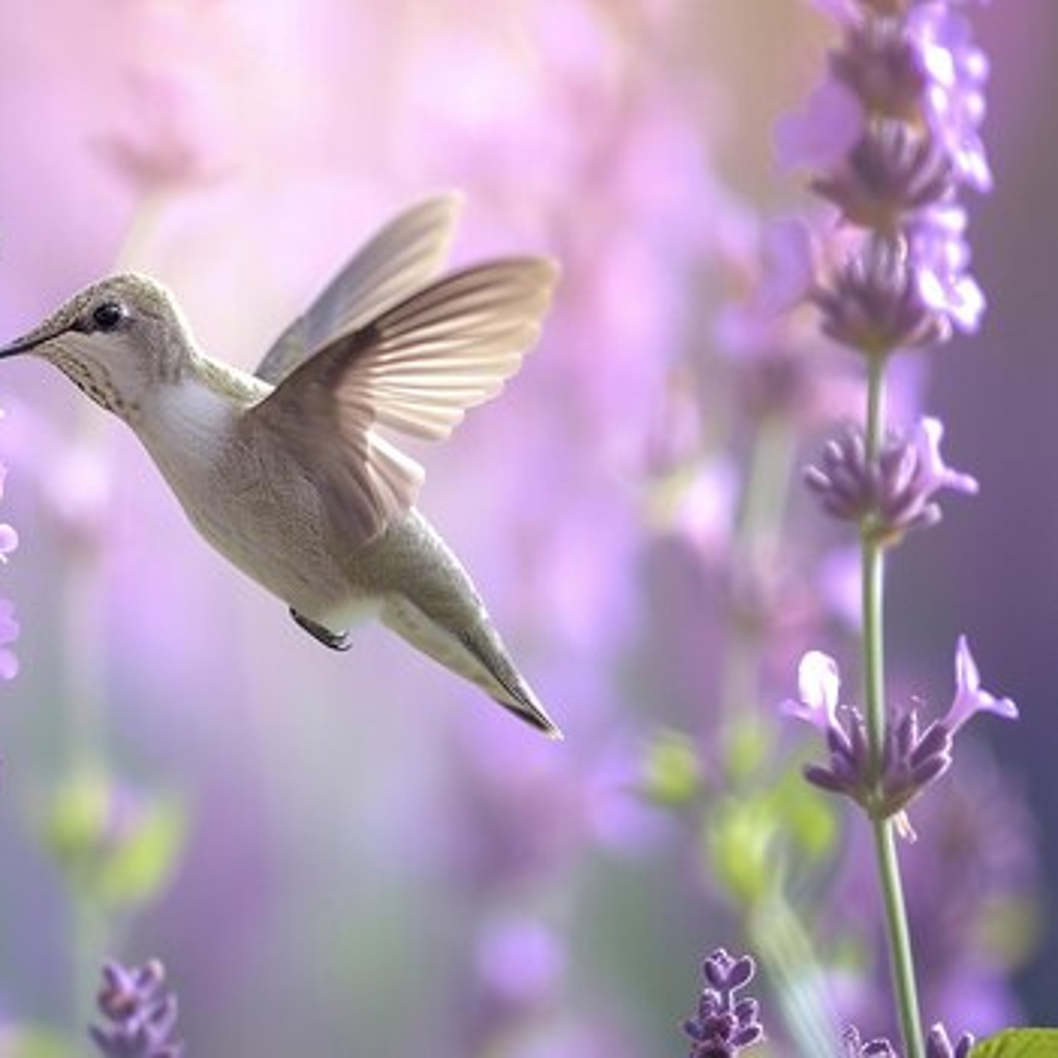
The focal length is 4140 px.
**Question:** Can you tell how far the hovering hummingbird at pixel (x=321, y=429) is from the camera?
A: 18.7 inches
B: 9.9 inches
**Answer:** A: 18.7 inches

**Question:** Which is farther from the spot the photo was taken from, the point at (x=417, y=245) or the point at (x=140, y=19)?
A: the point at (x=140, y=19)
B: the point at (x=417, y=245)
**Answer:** A: the point at (x=140, y=19)

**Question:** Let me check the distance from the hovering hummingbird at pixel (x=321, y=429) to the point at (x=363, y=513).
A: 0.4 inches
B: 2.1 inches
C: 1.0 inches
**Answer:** A: 0.4 inches

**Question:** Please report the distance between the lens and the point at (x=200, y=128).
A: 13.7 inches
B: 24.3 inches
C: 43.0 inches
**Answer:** B: 24.3 inches

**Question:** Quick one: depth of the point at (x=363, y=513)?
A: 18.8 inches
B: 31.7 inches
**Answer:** A: 18.8 inches

